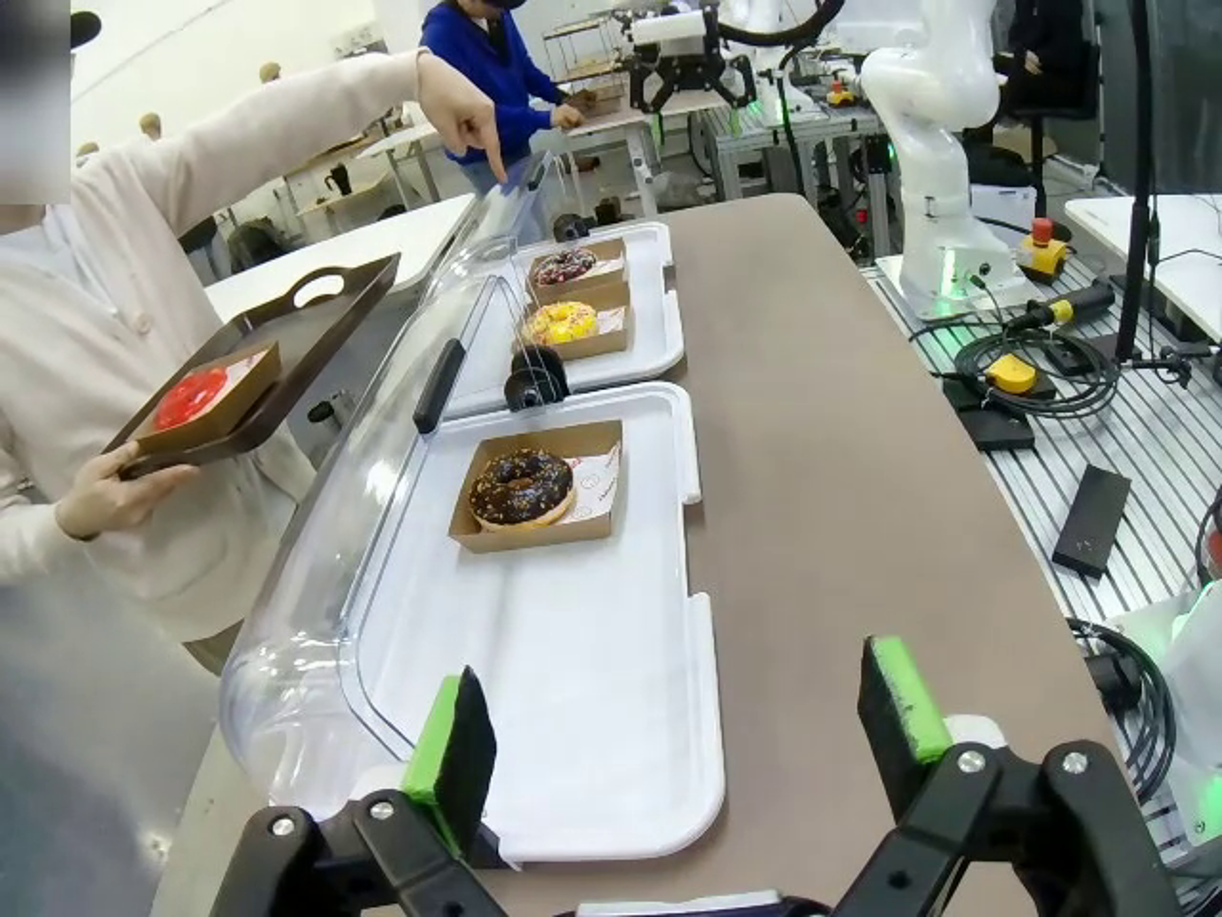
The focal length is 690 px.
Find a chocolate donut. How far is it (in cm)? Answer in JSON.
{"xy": [524, 488], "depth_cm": 58.8}
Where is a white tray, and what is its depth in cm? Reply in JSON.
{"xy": [583, 639], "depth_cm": 48.4}
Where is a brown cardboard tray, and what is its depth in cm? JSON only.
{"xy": [600, 438], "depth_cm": 63.5}
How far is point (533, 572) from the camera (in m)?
0.545
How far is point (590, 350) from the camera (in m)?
0.782
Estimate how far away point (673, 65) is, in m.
0.656
